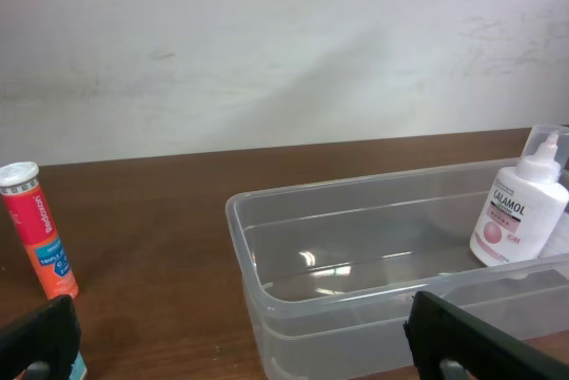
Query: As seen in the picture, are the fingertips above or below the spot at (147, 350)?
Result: above
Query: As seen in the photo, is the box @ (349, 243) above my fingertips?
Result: yes
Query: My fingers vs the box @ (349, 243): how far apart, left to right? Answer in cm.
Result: right by 10.3
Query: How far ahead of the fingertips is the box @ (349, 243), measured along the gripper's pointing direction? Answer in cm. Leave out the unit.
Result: 21.6
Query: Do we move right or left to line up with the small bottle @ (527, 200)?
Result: right
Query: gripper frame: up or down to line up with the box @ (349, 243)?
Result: down
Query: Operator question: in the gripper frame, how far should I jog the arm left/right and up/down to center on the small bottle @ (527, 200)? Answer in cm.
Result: right by 25.0, then down by 6.8
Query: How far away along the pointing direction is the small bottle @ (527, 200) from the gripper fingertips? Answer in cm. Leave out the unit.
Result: 19.8
